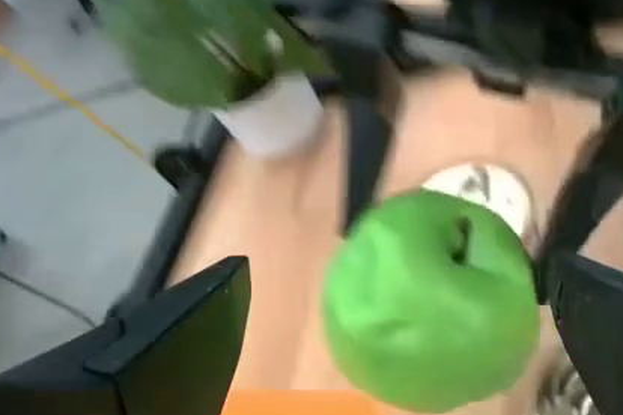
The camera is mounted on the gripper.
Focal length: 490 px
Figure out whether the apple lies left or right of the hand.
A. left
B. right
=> B
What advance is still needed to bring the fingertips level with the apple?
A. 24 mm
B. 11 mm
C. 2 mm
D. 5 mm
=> A
